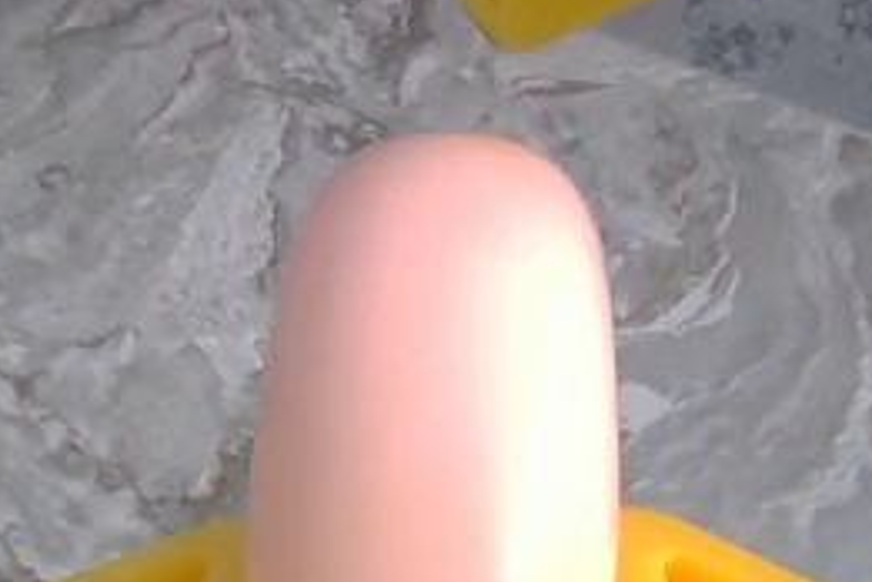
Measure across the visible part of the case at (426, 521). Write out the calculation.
Real size ≈ 2.0 cm
Opposite edges: (245, 521), (619, 521)
Apparent size = 619 - 245 = 374 px
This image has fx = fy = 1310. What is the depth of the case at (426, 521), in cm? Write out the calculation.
Depth = focal length · real size / apparent size = 1310 · 2.0 / 374 = 7.0 cm
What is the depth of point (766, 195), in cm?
59.4
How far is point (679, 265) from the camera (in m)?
0.544
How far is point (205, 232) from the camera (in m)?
0.501
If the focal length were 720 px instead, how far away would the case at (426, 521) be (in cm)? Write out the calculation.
Depth = focal length · real size / apparent size = 720 · 2.0 / 374 = 3.9 cm
